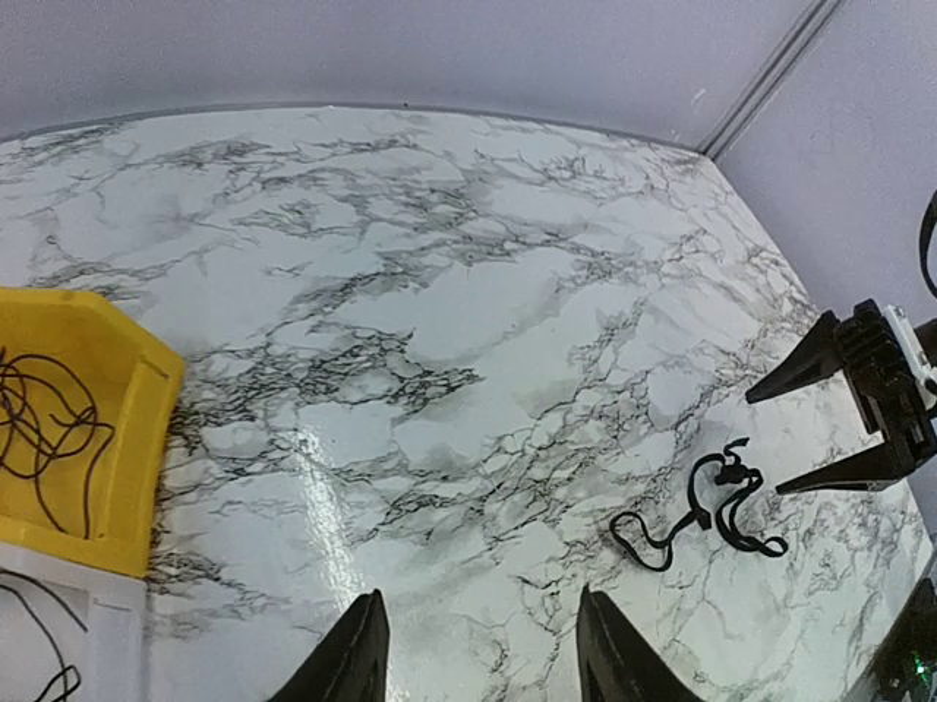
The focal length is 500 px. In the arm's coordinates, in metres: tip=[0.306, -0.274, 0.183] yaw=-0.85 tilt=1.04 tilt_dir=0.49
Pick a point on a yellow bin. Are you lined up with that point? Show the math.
Yellow bin: pixel (132, 373)
Going straight down, the gripper lands at: (367, 629)
Error right in the picture: about -0.146 m
Error up in the picture: about 0.110 m
Picture right, in the arm's axes = (cos(yaw), sin(yaw)) = (cos(-0.85), sin(-0.85)) = (0.660, -0.751)
Picture up, in the arm's axes = (-sin(yaw), cos(yaw)) = (0.751, 0.660)
Move = error right * picture right + error up * picture up = -0.146 * (0.660, -0.751) + 0.110 * (0.751, 0.660) = (-0.014, 0.182) m
New position = tip + move = (0.306, -0.274) + (-0.014, 0.182) = (0.292, -0.092) m
Length of the move = sqrt((-0.014)^2 + 0.182^2) = 0.183 m
Lined up (within 0.02 m)? 0.183 >= 0.02, so no
